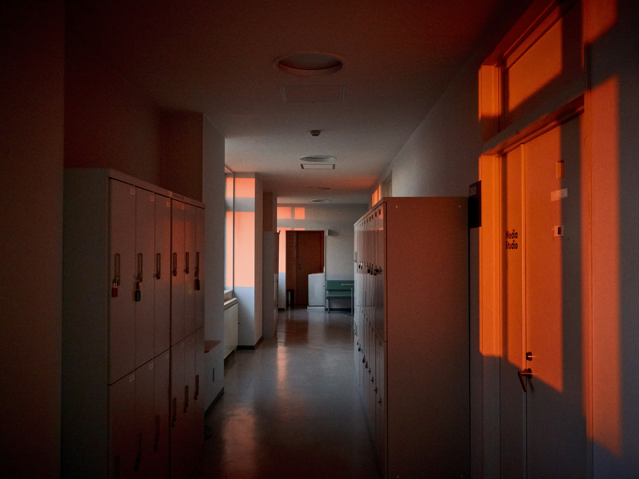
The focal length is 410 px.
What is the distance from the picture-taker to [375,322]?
12.6 feet

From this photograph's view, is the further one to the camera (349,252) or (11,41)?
(349,252)

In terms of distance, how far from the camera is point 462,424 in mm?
3168

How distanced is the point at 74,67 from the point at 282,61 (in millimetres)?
1531

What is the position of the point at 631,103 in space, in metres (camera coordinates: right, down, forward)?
(1.15, -0.50, 1.50)

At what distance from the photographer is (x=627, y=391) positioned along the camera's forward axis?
59.9 inches

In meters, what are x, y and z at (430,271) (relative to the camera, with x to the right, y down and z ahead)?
(0.87, 0.25, 3.24)

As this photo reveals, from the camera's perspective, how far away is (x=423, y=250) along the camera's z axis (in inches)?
128

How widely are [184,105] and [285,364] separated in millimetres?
4407

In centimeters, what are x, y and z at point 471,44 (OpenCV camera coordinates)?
(109, -140, 295)

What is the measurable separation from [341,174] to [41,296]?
21.7 feet

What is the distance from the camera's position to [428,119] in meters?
4.53

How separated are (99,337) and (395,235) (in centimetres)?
212

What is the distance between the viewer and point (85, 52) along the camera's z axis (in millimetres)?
3135

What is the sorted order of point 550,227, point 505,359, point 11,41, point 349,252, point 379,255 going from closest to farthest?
1. point 11,41
2. point 550,227
3. point 505,359
4. point 379,255
5. point 349,252

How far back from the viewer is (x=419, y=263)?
3.24 m

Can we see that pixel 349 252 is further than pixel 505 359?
Yes

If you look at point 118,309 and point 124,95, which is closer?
point 118,309

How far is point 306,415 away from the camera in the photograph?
186 inches

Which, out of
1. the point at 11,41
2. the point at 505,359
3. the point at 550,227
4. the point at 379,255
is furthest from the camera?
the point at 379,255

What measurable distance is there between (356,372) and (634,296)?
16.0ft

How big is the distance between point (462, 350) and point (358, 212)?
35.2 feet

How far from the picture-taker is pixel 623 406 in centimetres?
155
